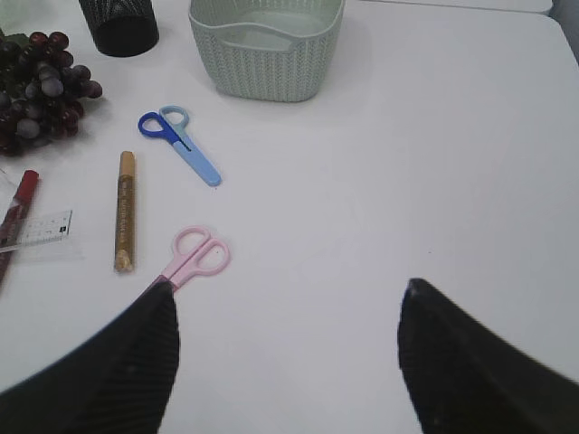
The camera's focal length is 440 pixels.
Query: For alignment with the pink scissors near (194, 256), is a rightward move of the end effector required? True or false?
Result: False
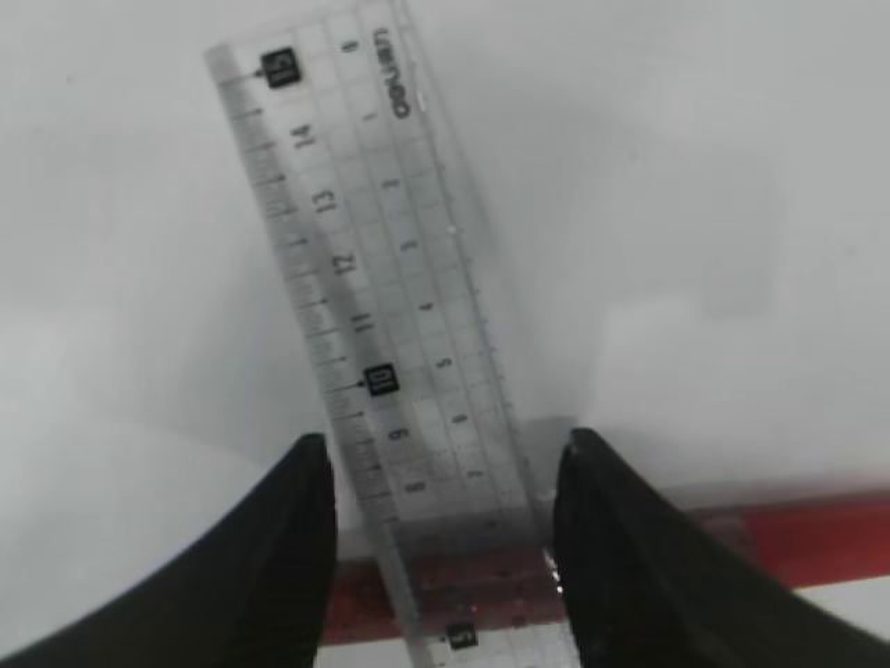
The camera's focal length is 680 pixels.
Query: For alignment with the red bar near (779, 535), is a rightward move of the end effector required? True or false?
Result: True
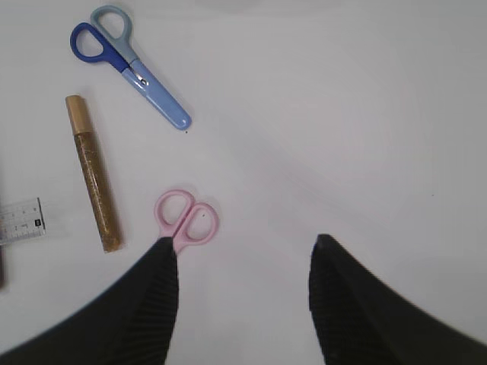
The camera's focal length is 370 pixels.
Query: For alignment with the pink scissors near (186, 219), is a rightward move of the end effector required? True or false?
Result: False
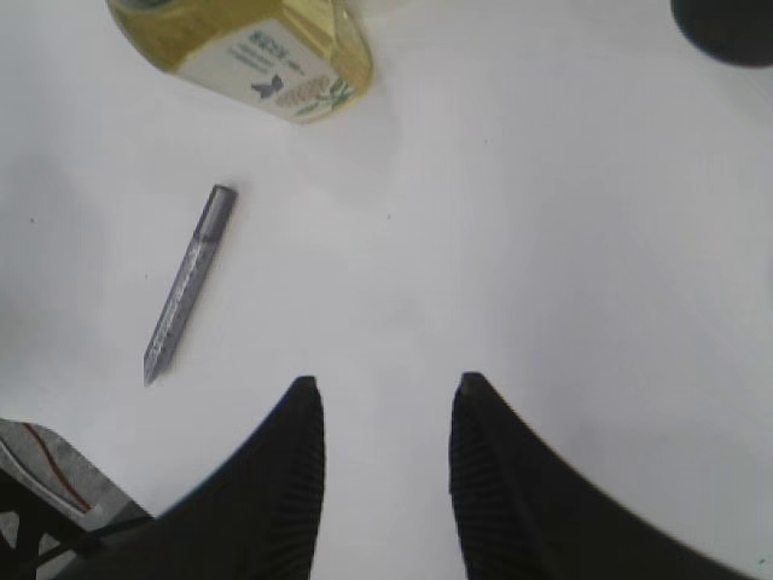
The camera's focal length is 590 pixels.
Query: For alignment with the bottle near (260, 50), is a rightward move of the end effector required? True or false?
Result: False
